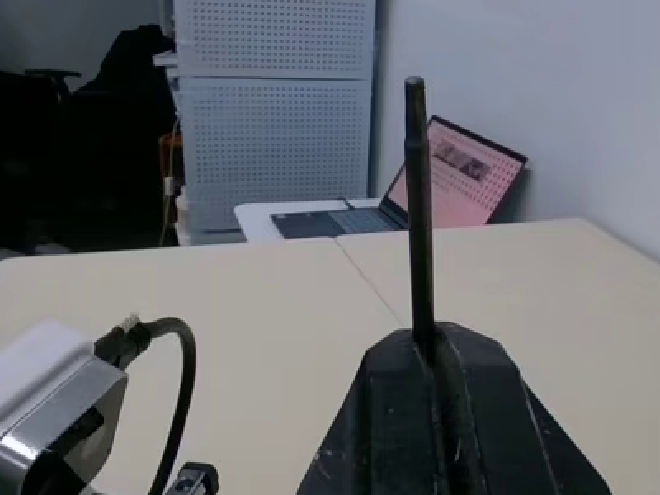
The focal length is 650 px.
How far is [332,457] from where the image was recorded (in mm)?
68

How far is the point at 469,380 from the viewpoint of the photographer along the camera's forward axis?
0.07 m

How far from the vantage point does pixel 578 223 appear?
2.822 feet

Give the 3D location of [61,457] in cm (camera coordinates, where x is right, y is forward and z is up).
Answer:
(-6.8, 16.4, -5.3)

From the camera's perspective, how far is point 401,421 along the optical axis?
69 mm

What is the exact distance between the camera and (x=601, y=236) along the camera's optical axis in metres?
0.83

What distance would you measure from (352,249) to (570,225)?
0.31 metres

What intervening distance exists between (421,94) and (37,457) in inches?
4.81

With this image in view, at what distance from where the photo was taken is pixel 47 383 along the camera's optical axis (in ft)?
0.54

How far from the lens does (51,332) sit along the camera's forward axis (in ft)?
0.59

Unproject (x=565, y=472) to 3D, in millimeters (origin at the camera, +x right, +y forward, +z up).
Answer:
(24, 63, -23)

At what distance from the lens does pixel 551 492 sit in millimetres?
61

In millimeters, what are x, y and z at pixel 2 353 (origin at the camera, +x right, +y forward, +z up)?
(-84, 169, -28)

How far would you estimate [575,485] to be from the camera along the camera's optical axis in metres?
0.06
